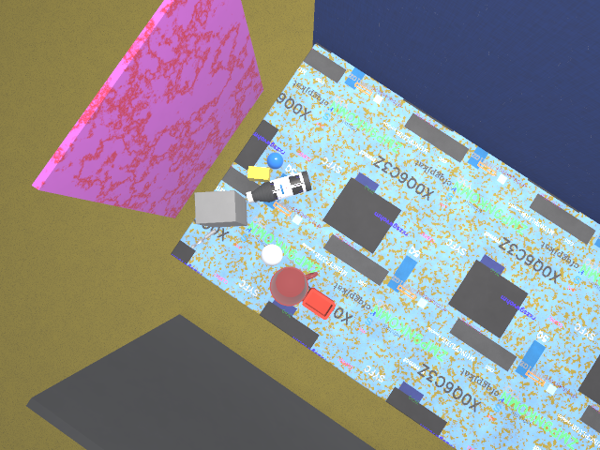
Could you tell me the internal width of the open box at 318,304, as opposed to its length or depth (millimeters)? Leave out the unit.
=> 36
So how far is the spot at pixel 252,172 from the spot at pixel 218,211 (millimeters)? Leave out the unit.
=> 173
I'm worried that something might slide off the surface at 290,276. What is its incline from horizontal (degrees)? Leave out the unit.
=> 0
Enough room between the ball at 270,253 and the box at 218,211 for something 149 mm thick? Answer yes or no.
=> no
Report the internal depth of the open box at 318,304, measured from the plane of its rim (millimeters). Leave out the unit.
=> 27
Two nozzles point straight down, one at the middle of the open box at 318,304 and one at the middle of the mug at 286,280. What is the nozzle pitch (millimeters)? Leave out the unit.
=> 90
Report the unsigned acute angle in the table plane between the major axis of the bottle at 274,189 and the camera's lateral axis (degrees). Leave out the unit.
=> 16
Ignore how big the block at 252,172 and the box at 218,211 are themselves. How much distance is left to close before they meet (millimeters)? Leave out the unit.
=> 53
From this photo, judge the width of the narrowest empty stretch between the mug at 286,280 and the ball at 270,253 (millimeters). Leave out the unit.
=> 15
